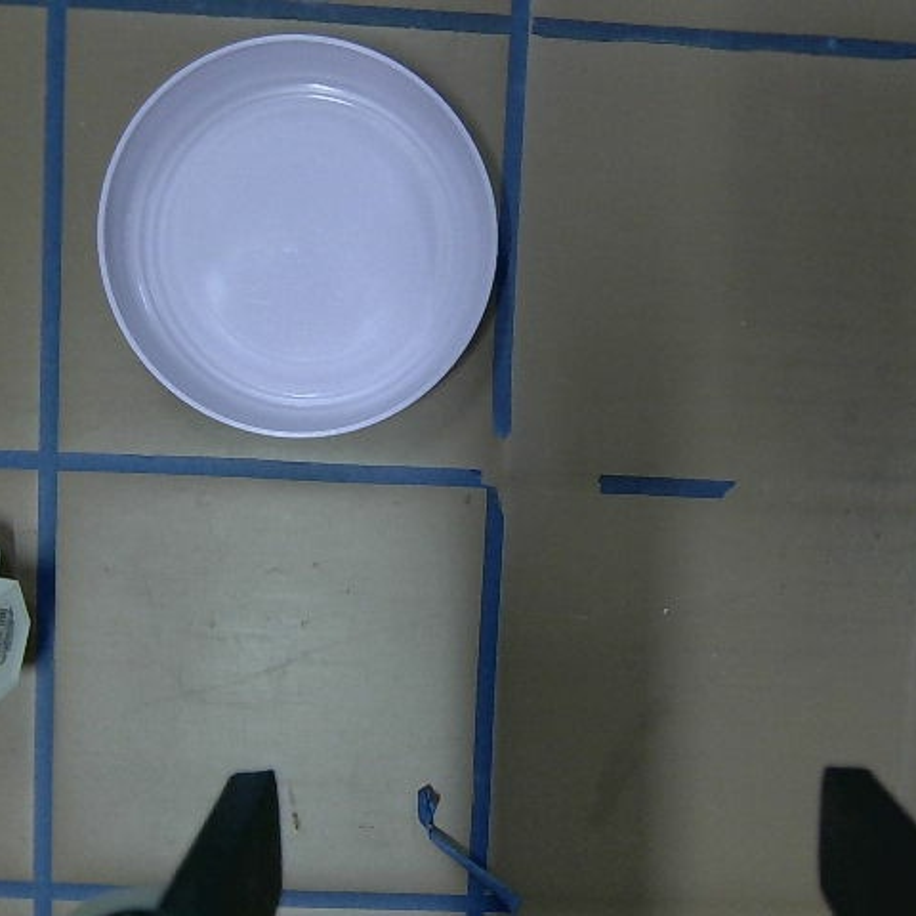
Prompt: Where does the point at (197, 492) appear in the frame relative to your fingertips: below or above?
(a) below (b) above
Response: b

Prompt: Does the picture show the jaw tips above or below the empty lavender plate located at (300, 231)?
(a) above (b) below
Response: b

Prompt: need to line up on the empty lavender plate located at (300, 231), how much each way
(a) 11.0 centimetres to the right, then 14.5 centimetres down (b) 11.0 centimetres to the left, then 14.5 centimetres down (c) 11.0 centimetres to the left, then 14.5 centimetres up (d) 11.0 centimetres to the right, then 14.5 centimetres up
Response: c

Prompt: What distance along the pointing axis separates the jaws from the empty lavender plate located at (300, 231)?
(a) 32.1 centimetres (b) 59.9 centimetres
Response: a

